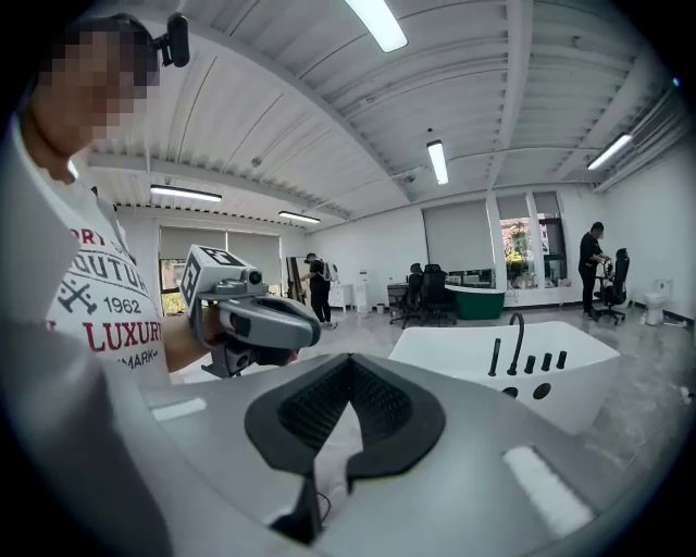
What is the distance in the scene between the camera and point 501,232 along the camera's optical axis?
275.9cm

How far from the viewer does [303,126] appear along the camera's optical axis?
4.841 feet

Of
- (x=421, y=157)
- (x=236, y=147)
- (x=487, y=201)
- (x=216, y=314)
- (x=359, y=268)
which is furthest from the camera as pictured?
(x=359, y=268)

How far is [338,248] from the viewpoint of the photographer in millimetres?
5040

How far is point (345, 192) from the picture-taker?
3299mm

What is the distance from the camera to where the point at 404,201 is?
3703 millimetres

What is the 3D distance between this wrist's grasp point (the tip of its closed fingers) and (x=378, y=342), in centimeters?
256.9

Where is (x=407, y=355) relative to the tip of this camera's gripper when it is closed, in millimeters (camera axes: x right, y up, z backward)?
(407, -552, -1005)

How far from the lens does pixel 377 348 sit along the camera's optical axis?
2235 millimetres

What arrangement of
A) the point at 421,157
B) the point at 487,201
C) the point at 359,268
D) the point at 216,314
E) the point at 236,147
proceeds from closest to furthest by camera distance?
the point at 216,314 → the point at 236,147 → the point at 421,157 → the point at 487,201 → the point at 359,268

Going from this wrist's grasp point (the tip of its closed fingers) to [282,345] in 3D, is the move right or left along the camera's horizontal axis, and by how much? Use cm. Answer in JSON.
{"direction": "left", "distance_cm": 5.4}

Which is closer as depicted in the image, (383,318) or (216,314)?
(216,314)

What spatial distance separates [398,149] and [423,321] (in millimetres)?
3027

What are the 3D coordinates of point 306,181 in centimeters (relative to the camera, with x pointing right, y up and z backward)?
(-87.1, 171.2, -270.5)

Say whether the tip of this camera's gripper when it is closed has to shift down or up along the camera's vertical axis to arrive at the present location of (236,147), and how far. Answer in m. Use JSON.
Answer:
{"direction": "up", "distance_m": 1.694}

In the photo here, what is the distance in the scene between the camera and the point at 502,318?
7.995 ft

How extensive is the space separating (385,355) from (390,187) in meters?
3.17

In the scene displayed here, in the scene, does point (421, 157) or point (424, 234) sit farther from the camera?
point (424, 234)

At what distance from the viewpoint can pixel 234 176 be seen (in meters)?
2.10

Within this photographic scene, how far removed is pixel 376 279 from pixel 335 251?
1.63 m

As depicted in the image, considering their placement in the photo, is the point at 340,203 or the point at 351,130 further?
the point at 340,203

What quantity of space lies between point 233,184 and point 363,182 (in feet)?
7.69

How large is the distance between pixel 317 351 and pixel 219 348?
2.42 metres

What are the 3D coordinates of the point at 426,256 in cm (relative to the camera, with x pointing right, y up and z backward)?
(178.0, 43.6, -375.8)

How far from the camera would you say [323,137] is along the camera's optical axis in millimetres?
1698

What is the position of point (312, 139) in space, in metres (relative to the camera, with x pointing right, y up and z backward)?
(-0.523, 1.722, -1.713)

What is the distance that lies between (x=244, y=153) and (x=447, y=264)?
4.43 m
